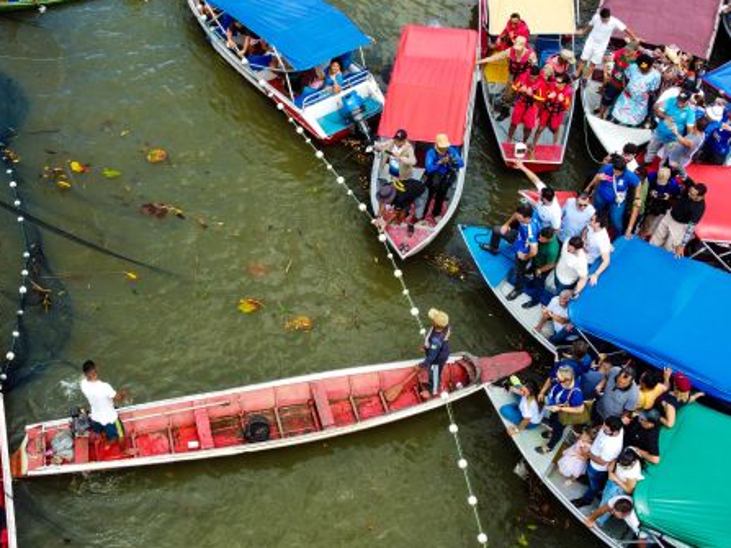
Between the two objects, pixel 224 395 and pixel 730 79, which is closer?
pixel 224 395

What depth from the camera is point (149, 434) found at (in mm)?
16565

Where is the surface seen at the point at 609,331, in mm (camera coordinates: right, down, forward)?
(4482, 1048, 16897)

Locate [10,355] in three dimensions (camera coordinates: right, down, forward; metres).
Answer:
(-7.16, 1.66, 17.25)

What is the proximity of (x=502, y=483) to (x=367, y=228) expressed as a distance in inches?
275

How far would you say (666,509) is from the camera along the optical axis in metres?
14.5

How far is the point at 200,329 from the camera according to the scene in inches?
747

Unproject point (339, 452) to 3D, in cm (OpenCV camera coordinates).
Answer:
(-53, 347, 1732)

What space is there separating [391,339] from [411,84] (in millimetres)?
6277

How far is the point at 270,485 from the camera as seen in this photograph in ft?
55.0

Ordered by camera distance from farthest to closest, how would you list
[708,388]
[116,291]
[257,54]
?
[257,54] → [116,291] → [708,388]

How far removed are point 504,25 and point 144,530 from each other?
1587cm

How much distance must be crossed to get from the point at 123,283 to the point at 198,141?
5.28 meters

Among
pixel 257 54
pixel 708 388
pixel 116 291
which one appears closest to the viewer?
pixel 708 388

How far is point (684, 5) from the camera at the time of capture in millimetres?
24618

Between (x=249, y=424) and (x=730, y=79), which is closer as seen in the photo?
(x=249, y=424)

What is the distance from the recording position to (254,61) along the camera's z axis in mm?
24053

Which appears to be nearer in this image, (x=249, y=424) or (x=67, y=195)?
(x=249, y=424)

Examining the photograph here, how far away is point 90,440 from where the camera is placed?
16.1 metres

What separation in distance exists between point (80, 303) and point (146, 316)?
1.51 metres

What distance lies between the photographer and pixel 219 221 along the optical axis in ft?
69.4

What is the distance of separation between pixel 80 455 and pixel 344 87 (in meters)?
12.0

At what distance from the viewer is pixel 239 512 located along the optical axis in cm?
1635
